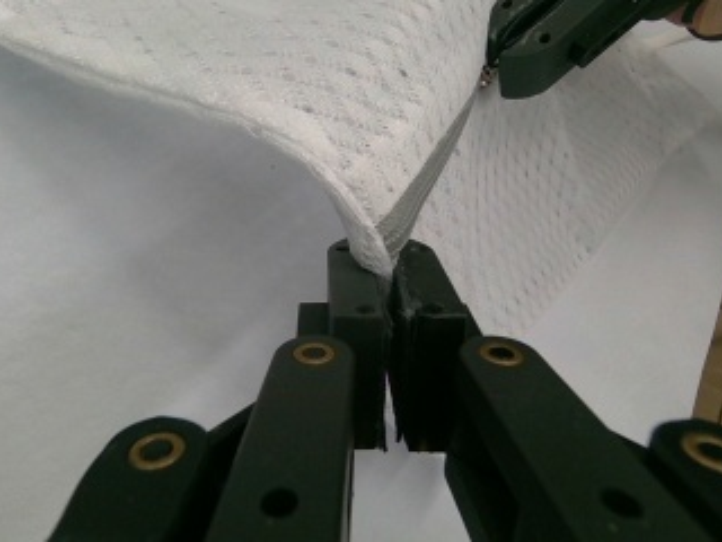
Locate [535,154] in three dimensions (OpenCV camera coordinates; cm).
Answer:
(6.9, -4.6, 19.9)

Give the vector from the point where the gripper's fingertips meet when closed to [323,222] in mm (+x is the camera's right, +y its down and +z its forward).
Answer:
(-13, -17, 35)

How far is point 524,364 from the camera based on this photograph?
0.073 m

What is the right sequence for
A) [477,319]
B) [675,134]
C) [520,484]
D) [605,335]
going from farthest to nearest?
[675,134]
[605,335]
[477,319]
[520,484]

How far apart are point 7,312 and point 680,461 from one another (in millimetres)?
125

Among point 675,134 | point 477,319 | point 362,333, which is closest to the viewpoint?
point 362,333

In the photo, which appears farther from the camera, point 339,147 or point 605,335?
point 605,335

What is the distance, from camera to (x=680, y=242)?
233mm

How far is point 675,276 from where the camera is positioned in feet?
0.732

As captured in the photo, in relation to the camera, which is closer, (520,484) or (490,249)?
(520,484)

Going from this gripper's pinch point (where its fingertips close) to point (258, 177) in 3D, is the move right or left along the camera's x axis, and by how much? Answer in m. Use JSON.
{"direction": "left", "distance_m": 0.032}

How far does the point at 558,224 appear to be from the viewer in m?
0.196

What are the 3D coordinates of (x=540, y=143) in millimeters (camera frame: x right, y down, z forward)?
(72, -51, 202)

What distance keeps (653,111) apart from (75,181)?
26.3 cm

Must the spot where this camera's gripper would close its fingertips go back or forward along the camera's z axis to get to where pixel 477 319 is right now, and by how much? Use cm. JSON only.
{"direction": "forward", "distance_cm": 5.1}

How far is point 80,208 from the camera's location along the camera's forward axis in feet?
0.387

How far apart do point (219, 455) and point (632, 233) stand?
0.211 metres

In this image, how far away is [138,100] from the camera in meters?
0.132

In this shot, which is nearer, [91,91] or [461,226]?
[91,91]

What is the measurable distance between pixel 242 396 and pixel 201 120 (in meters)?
0.079

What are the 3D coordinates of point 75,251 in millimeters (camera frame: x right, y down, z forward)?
(-70, -5, 114)

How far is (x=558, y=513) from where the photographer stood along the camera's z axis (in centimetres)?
4.8

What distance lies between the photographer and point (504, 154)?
7.46 inches

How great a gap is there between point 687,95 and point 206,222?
0.897 feet

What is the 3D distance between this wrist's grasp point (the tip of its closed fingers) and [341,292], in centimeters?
2.5

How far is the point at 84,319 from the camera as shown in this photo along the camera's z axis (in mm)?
111
